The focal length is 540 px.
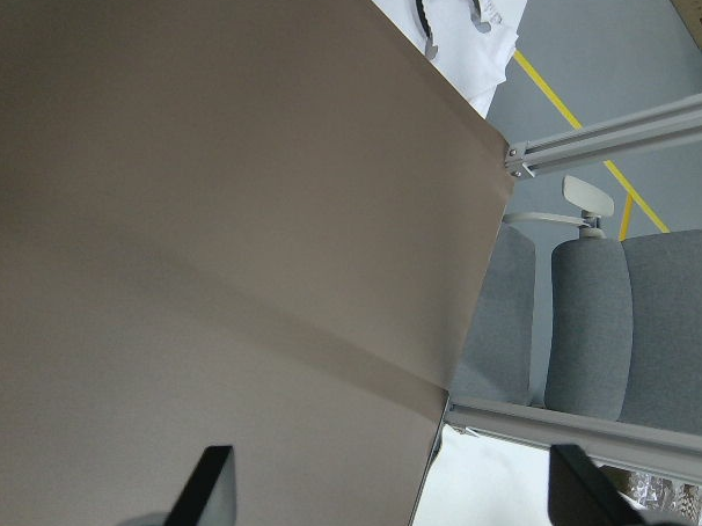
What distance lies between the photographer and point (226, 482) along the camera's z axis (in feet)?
0.415

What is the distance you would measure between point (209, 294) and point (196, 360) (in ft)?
0.166

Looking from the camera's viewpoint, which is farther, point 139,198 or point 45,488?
point 139,198

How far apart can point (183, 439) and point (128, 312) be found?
101 millimetres

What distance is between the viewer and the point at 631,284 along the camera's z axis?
44.07 inches

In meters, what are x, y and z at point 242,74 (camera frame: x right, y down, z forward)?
(-0.092, -0.160, 0.454)

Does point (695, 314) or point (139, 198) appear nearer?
point (139, 198)

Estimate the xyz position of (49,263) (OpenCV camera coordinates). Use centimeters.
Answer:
(-19.8, 0.0, 35.0)

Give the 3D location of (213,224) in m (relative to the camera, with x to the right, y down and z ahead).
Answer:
(-0.108, -0.031, 0.422)

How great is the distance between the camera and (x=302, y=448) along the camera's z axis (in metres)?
0.449

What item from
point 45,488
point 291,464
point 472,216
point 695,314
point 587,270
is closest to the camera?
point 45,488

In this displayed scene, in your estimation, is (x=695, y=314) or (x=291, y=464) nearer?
(x=291, y=464)

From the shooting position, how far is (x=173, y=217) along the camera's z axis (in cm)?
40.3

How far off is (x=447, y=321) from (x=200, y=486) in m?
0.471

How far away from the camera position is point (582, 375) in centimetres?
107.2

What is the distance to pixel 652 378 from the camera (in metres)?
1.011

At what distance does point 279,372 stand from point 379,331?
11.3 centimetres

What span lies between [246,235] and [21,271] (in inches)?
6.31

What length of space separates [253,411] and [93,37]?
0.304 m

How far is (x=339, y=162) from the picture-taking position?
50.5 cm

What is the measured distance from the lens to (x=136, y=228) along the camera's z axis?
1.266ft

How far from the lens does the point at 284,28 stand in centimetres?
48.7

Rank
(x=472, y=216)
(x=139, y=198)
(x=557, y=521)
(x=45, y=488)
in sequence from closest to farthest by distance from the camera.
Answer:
(x=557, y=521)
(x=45, y=488)
(x=139, y=198)
(x=472, y=216)
